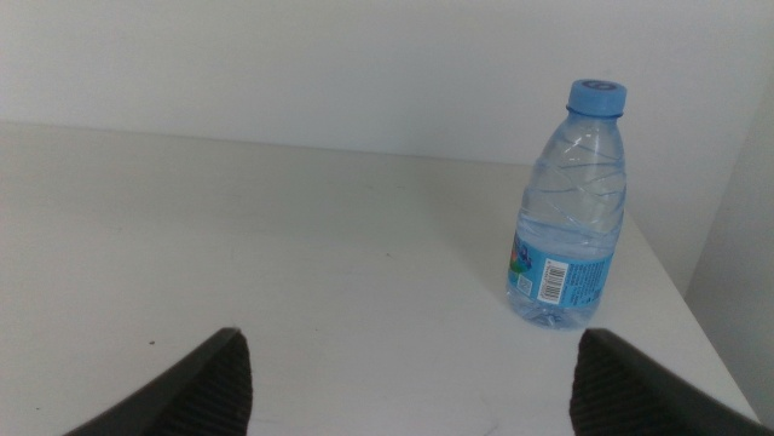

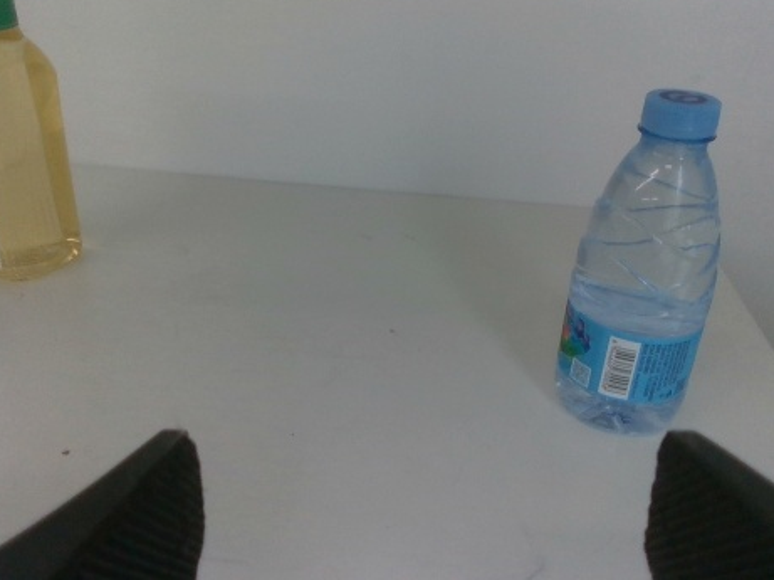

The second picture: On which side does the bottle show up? right
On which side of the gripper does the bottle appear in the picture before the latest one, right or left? right
